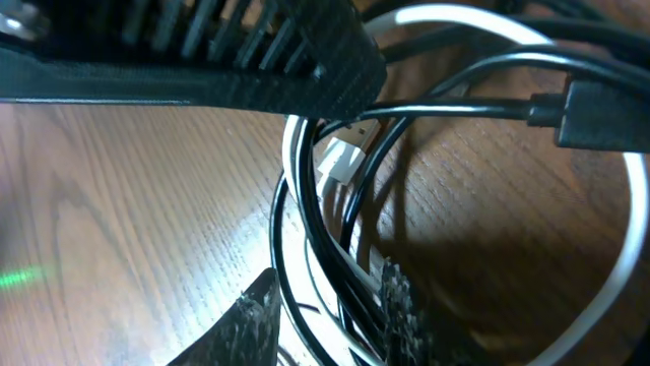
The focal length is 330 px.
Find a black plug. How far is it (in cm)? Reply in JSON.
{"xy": [599, 112], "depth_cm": 6.8}
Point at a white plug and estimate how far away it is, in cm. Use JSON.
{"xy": [340, 158], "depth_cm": 12.0}
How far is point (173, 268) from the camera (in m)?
0.17
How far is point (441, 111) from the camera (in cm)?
8.5
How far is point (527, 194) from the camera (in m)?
0.10
